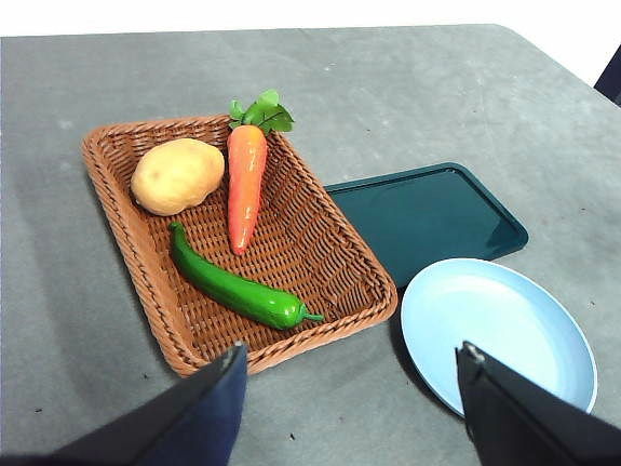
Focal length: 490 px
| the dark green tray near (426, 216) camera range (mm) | 593 |
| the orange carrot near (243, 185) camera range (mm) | 476 |
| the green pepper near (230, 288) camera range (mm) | 411 |
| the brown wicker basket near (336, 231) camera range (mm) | 458 |
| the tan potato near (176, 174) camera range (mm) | 447 |
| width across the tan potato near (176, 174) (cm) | 6.3 |
